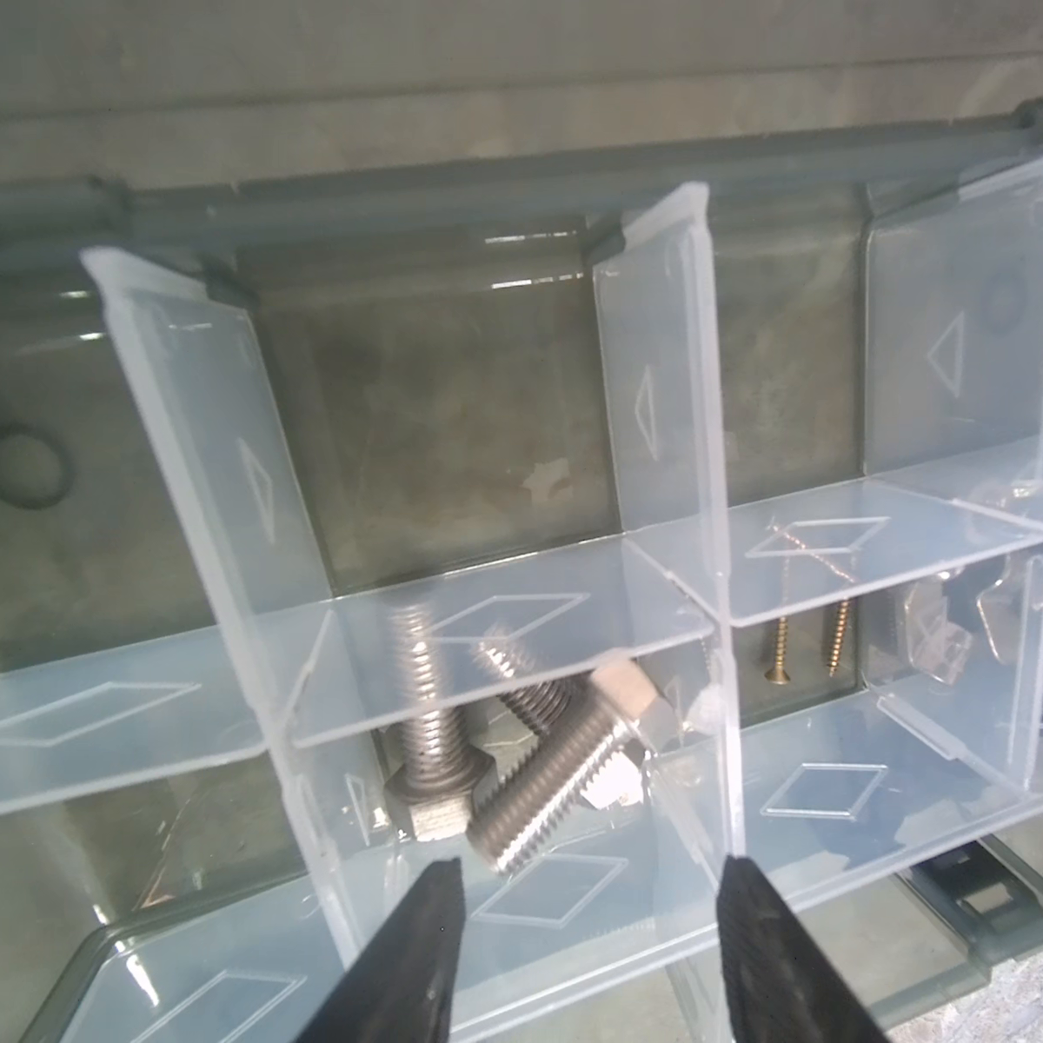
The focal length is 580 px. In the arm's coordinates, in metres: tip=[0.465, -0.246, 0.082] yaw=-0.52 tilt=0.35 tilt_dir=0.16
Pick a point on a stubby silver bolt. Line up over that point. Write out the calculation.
Stubby silver bolt: pixel (629, 714)
Spot straight below the gripper: (525, 721)
Offset right in the picture ≈ 0.024 m
Offset up in the picture ≈ 0.002 m
Picture right, in the arm's axes = (cos(yaw), sin(yaw)) = (cos(-0.52), sin(-0.52)) = (0.868, -0.497)
Picture up, in the arm's axes = (-sin(yaw), cos(yaw)) = (0.497, 0.868)
Move = offset right × picture right + offset up × picture up = 0.024 × (0.868, -0.497) + 0.002 × (0.497, 0.868) = (0.022, -0.010) m
Goal = tip + move = (0.465, -0.246) + (0.022, -0.010) = (0.487, -0.256) m
Length of the move = √(0.022² + (-0.010)²) = 0.024 m
Lined up already (within 0.02 m)? 0.024 ≥ 0.02, so no
